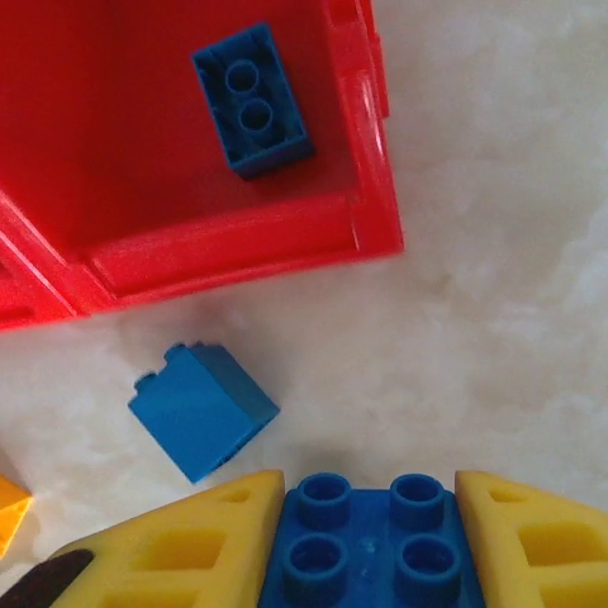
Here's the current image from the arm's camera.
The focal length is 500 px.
In this image, is the loose blue lego located at (203, 408) narrower than 6 cm?
a. Yes
b. No
a

Which is at less depth: the loose blue lego located at (203, 408) or the held blue lego located at (370, 547)?
a. the held blue lego
b. the loose blue lego
a

